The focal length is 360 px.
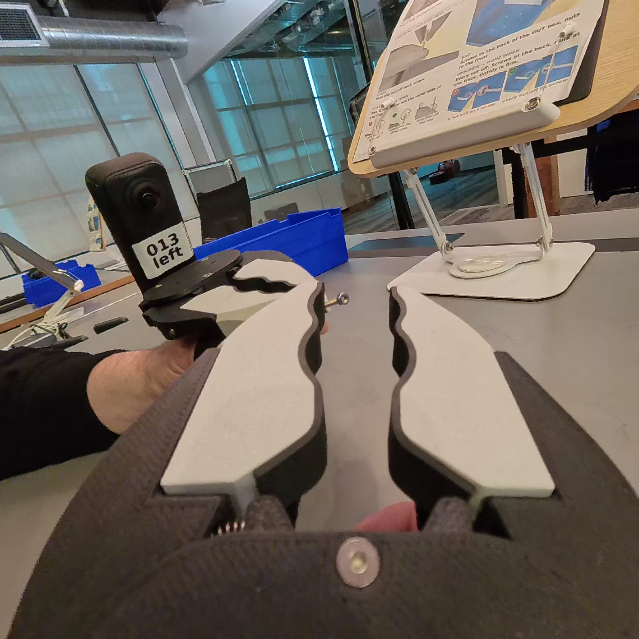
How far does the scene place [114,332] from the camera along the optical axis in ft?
2.46

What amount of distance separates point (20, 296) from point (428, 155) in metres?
2.80

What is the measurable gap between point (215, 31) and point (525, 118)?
505.8 cm

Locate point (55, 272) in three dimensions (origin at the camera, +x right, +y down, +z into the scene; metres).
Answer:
(-0.947, -0.174, 1.433)

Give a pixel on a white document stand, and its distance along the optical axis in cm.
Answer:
(511,268), 42.1 cm

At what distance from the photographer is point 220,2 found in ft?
12.54

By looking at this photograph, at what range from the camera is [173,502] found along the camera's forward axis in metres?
0.07

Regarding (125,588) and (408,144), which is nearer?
(125,588)

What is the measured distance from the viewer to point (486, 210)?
3.98 m

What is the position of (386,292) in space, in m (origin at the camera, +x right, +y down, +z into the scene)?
(0.095, -0.038, 0.496)

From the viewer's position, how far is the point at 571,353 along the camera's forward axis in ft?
0.84

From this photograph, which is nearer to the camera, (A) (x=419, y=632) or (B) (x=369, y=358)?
(A) (x=419, y=632)

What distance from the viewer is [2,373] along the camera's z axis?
35.0 centimetres

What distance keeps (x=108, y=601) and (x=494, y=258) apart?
482 mm

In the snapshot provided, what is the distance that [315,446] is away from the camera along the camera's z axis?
73 mm

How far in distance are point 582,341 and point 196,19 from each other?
5.48 meters

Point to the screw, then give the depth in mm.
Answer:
(338, 300), 213 mm

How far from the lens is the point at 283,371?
0.292 ft

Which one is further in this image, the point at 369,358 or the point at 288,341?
the point at 369,358
